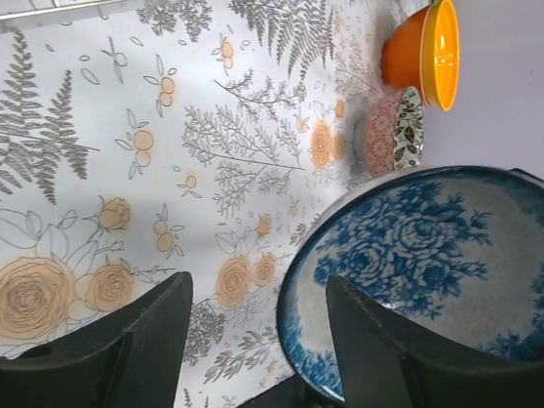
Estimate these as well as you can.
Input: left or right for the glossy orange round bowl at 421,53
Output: My answer: right.
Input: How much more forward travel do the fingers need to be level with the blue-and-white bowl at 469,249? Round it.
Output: Around 1 inch to go.
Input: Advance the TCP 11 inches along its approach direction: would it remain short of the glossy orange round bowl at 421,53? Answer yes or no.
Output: Yes.
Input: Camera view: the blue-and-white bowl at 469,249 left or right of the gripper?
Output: I'd say right.
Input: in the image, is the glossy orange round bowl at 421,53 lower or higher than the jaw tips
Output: The glossy orange round bowl at 421,53 is higher in the image.
